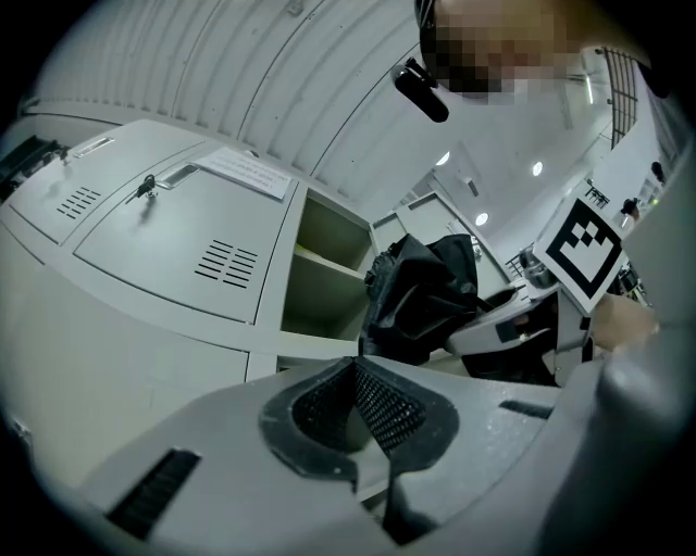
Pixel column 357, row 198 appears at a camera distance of 157 centimetres.
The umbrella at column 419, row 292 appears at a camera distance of 13 centimetres.
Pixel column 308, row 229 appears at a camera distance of 54 centimetres.
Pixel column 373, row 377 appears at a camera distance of 8 centimetres.
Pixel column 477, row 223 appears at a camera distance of 432 centimetres.
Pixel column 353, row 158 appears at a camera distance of 126 centimetres.
